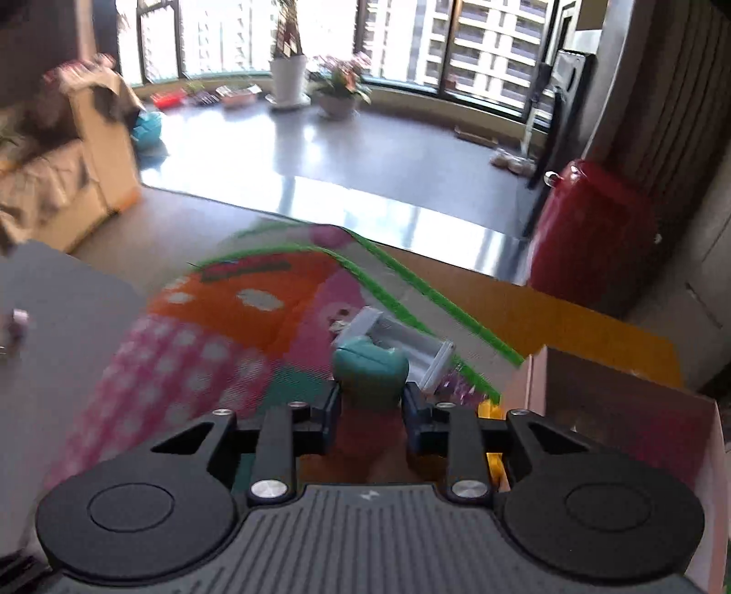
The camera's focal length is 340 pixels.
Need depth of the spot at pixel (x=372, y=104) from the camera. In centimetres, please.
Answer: 233.7
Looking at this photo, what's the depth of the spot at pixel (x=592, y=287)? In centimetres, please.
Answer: 63.3
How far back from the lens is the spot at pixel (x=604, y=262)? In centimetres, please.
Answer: 57.3
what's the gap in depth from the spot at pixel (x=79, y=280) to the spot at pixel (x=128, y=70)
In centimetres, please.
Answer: 213.0
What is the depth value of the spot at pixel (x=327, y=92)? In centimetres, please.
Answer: 209.6
